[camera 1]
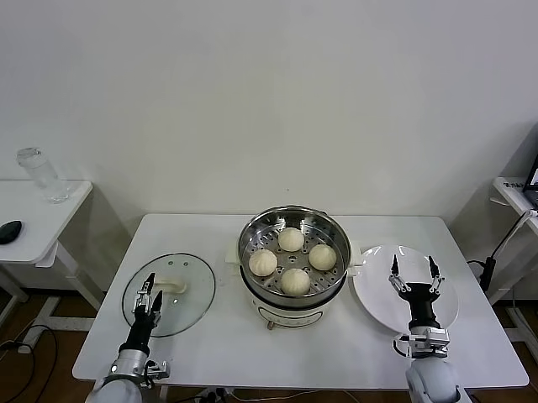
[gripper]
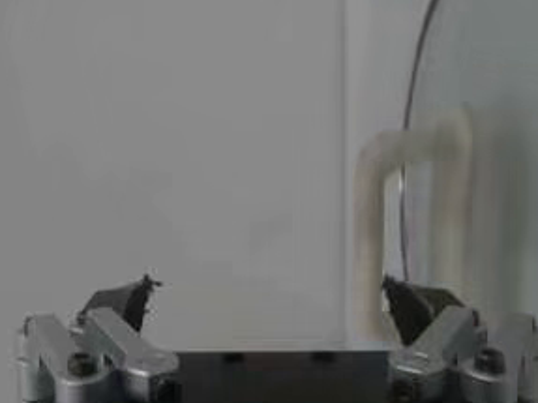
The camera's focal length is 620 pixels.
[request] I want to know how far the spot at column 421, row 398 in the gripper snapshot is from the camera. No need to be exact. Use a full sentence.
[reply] The spot at column 421, row 398 in the gripper snapshot sits 6 in from the camera.
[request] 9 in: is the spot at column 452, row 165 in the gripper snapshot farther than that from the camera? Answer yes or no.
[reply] yes
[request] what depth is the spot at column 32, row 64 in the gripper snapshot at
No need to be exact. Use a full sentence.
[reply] From the lens, the spot at column 32, row 64 in the gripper snapshot is about 21 in away.
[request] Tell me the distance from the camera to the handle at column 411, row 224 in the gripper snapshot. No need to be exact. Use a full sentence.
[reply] The camera depth at the handle at column 411, row 224 in the gripper snapshot is 16 in.
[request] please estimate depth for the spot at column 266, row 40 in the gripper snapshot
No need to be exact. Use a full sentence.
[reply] The camera depth at the spot at column 266, row 40 in the gripper snapshot is 23 in.
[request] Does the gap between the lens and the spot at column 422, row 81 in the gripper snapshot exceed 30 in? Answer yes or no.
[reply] no
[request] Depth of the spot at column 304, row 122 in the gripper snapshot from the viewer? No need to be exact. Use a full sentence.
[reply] In camera coordinates, the spot at column 304, row 122 in the gripper snapshot has a depth of 24 in.
